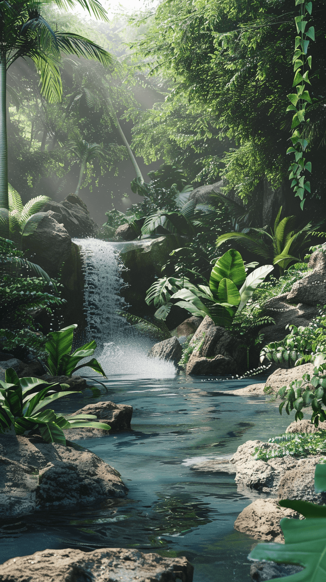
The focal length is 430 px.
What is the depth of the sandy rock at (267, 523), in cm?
214.8
